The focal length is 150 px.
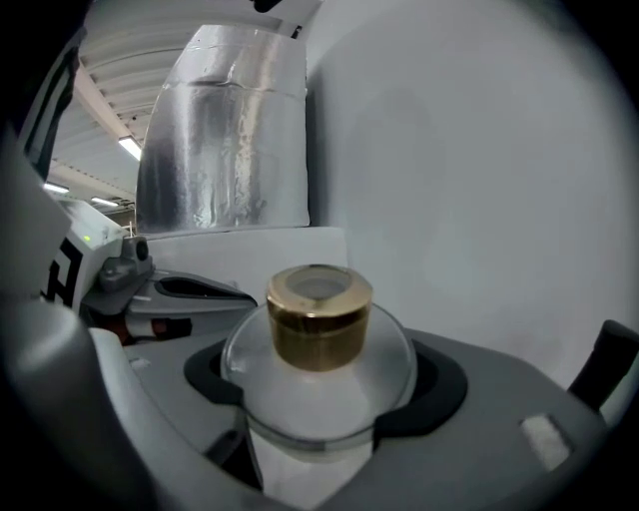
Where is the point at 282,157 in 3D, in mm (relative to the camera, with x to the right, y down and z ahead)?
(-84, -206, 285)

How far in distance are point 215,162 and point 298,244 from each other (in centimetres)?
22.2

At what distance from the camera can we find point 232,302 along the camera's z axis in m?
0.111

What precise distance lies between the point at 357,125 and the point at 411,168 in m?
0.164

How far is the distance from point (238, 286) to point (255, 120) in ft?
1.101

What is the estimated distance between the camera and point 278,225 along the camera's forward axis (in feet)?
0.981

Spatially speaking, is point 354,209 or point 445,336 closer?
point 445,336

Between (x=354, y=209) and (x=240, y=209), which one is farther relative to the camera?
(x=354, y=209)

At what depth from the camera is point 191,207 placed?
21.0cm

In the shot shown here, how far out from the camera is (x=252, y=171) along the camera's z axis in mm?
258

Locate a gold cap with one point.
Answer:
(318, 315)

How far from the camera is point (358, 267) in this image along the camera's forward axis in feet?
0.990

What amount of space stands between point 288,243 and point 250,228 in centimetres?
8.5

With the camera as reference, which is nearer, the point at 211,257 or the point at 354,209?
the point at 211,257

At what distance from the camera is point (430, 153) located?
15.9cm

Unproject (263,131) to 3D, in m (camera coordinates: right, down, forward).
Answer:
(-0.123, -0.258, 0.254)

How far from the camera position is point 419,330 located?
0.198 metres

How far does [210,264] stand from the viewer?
0.196 metres
